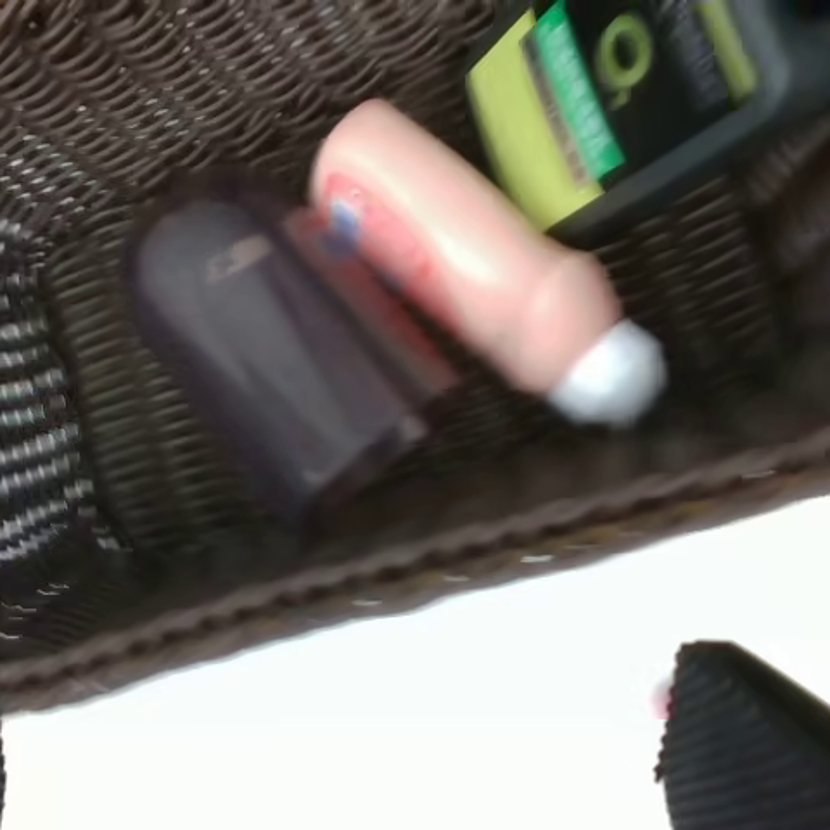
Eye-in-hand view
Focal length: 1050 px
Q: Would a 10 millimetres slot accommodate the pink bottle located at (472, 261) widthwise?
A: no
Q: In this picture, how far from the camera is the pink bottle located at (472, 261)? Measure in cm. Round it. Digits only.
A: 29
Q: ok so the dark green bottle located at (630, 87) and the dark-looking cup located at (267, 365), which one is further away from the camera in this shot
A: dark-looking cup
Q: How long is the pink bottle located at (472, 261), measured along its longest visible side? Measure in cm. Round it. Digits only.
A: 12
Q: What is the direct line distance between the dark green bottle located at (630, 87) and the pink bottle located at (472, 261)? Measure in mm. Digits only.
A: 62
